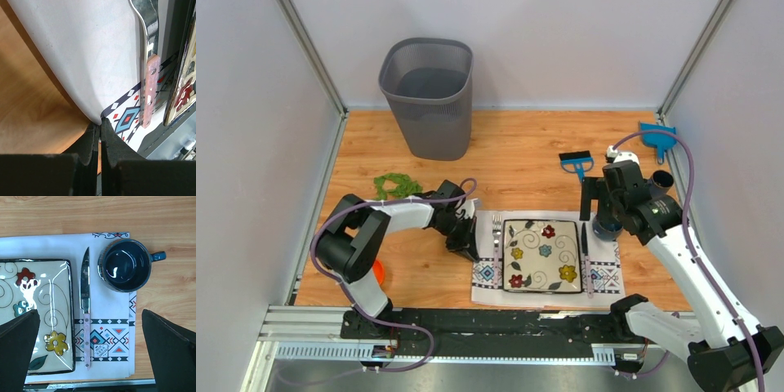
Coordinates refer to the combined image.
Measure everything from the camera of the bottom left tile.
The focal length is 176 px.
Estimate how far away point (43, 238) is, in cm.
30.6
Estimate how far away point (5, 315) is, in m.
0.316
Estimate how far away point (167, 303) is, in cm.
33.2
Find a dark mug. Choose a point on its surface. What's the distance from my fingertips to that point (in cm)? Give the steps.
Where the fingertips would meet: at (83, 314), depth ~ 14.9 cm
Dark mug: at (125, 265), depth ~ 30.5 cm
Ahead = object depth - fingertip depth = 30.5 - 14.9 = 15.6 cm
Right of the fingertips ~ 6.8 cm
Down from the fingertips ~ -6.6 cm
Total distance = sqrt(ahead**2 + right**2 + down**2) = sqrt(15.6**2 + 6.8**2 + (-6.6)**2) = 18.3 cm
